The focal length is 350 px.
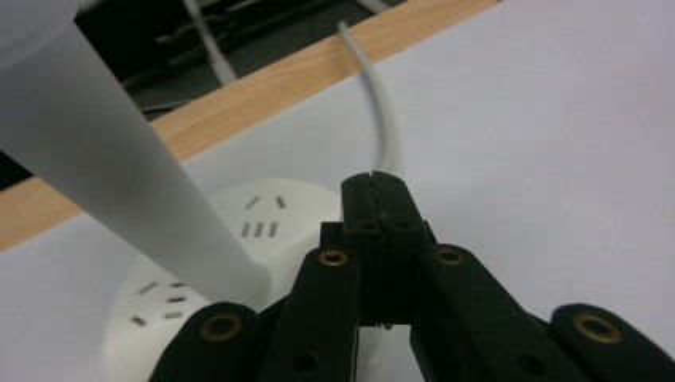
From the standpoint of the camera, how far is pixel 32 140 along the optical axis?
0.191ft

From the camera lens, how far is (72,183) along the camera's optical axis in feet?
0.221

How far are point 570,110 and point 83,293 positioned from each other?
0.287 metres

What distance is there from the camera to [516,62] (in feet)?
0.748

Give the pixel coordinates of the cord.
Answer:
(382, 120)

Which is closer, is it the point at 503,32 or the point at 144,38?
the point at 503,32

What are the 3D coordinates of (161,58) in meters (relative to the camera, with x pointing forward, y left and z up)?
(1.596, 0.812, 0.617)

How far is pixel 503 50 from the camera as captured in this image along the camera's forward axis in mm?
238

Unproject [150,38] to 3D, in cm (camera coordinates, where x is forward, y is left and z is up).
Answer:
(151.7, 82.3, 67.2)

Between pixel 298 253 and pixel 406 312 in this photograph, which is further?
pixel 298 253

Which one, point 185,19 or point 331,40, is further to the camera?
point 185,19

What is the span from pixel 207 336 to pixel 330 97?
20.4 cm

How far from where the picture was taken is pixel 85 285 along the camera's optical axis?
0.184m

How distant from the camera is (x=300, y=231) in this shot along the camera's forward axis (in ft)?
0.466

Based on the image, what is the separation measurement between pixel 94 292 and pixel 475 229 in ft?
0.647

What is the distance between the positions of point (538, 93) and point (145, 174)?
0.219m

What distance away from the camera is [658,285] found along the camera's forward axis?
134mm

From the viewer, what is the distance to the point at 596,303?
5.27 inches

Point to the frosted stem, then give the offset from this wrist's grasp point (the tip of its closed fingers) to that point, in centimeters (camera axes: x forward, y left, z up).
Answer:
(110, 167), offset (-4.4, 5.6, 1.1)
